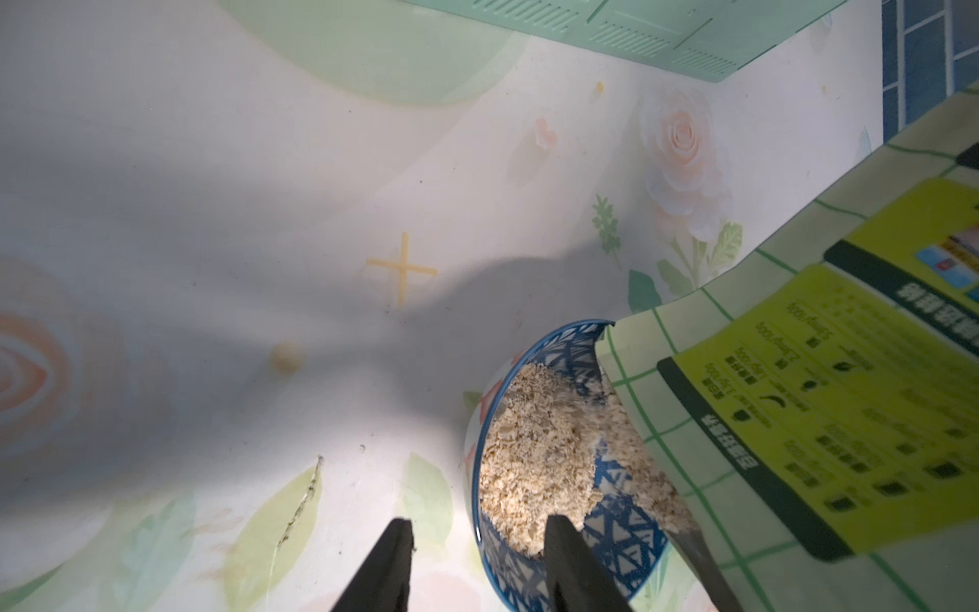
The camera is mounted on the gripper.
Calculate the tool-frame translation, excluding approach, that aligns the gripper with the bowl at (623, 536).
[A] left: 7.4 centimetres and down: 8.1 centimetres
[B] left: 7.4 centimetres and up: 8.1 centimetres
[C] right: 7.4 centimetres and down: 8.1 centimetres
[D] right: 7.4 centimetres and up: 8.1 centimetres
C
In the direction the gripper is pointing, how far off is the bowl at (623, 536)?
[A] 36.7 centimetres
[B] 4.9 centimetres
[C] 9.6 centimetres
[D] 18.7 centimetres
B
